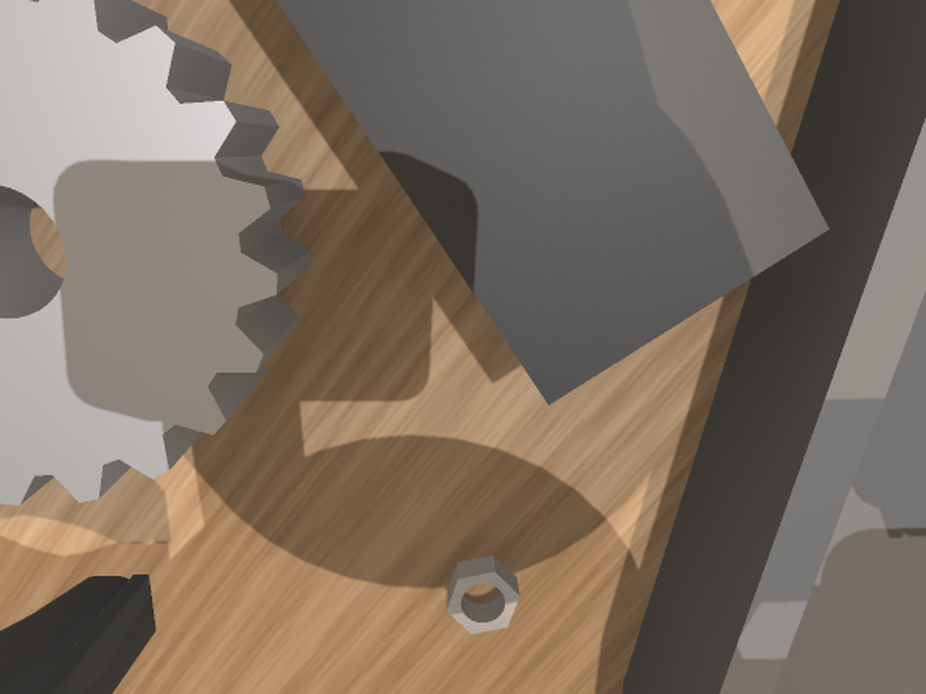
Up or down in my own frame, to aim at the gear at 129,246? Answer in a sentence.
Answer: For the jaws to point directly at the gear at 129,246, the camera frame direction is up.
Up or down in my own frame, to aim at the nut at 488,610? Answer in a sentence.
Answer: For the jaws to point directly at the nut at 488,610, the camera frame direction is down.
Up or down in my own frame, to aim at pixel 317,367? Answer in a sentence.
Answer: For the jaws to point directly at pixel 317,367, the camera frame direction is up.
